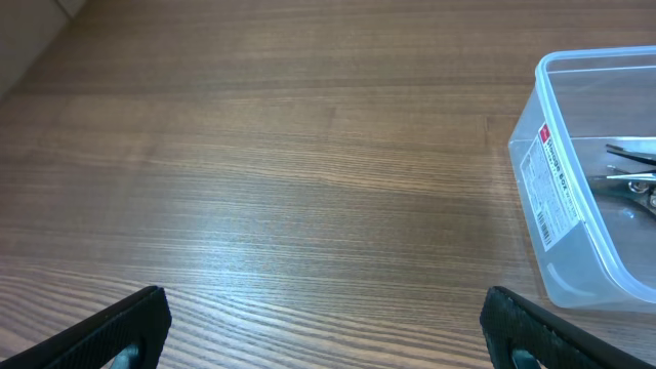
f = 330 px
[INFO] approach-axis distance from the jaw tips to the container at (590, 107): 8.8 inches
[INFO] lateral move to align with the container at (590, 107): Right 9.1 inches
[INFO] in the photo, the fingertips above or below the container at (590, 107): Below
